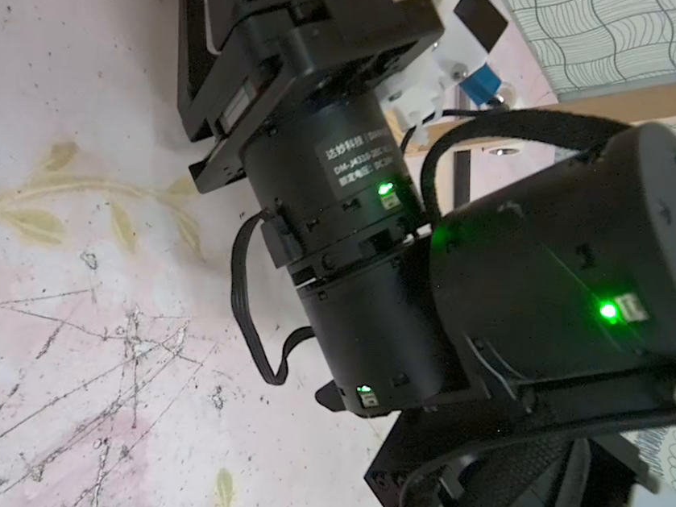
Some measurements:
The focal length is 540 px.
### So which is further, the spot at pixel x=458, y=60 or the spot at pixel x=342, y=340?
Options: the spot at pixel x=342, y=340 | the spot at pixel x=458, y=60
the spot at pixel x=458, y=60

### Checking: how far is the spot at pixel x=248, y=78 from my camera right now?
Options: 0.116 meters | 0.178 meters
0.178 meters

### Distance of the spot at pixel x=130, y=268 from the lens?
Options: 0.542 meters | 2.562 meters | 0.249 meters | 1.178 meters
0.249 meters

